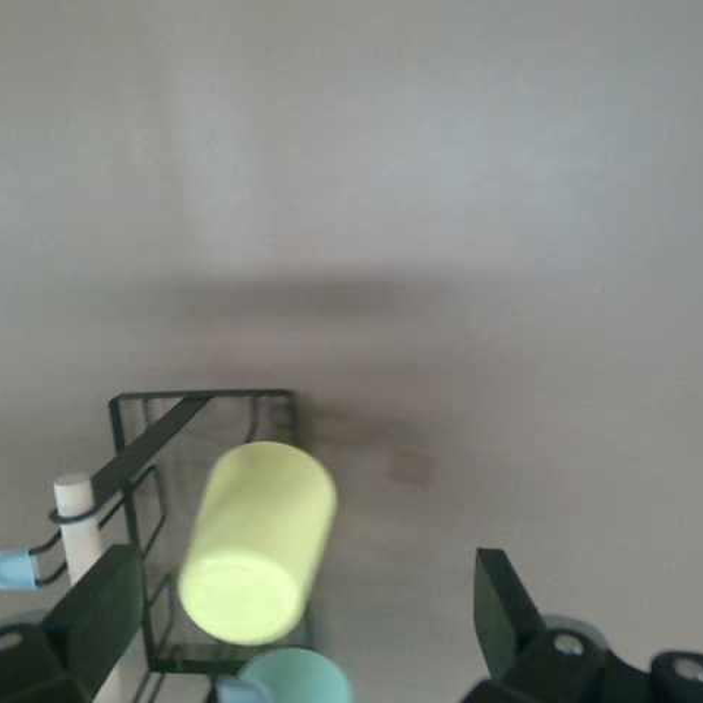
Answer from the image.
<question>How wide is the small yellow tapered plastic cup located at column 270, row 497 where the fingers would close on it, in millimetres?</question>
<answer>63</answer>
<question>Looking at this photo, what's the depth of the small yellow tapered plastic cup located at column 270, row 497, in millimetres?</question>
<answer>287</answer>
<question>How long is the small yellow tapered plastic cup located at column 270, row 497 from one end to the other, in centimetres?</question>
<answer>10.1</answer>
